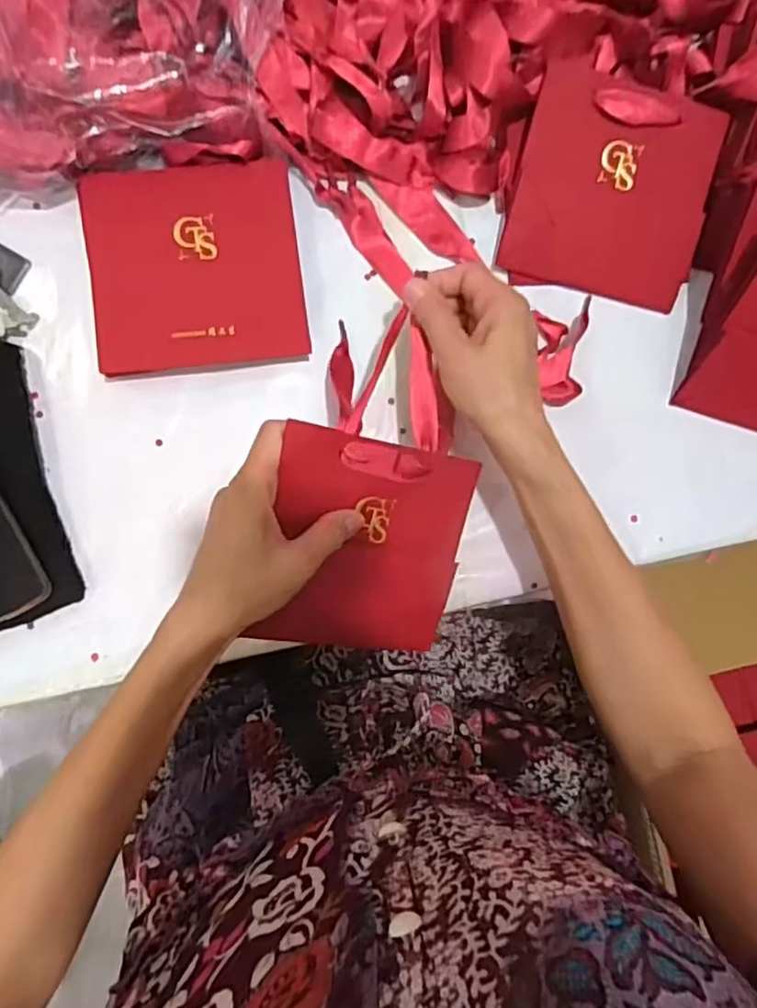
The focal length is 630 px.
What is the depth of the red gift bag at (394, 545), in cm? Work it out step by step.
Edge pixels: (384, 441), (343, 647)
Actual span ≈ 13.5 cm
Span in pixels = √((384 − 343)² + (647 − 441)²) = 210 px
Depth = focal length × actual span / span in pixels = 630 × 13.5 / 210 = 40.5 cm
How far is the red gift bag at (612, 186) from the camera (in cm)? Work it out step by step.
Edge pixels: (584, 59), (528, 282)
Actual span ≈ 16.8 cm
Span in pixels = √((584 − 528)² + (282 − 59)²) = 230 px
Depth = focal length × actual span / span in pixels = 630 × 16.8 / 230 = 46.0 cm
